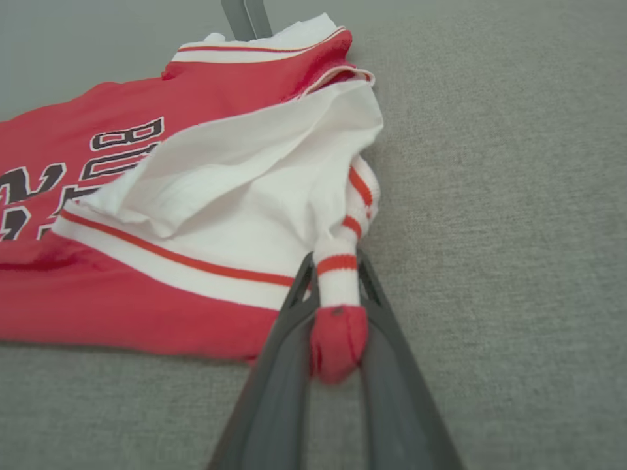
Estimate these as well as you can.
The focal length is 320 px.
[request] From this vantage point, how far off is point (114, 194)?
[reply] 5.7 inches
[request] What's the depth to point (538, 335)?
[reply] 3.9 inches
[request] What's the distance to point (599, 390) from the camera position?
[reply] 3.4 inches
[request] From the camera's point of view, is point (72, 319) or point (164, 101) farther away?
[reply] Point (164, 101)
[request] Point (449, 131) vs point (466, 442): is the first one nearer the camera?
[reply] No
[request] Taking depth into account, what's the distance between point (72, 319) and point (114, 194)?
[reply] 2.2 inches
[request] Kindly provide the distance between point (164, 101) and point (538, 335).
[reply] 10.2 inches
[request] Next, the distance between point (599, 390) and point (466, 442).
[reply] 1.6 inches
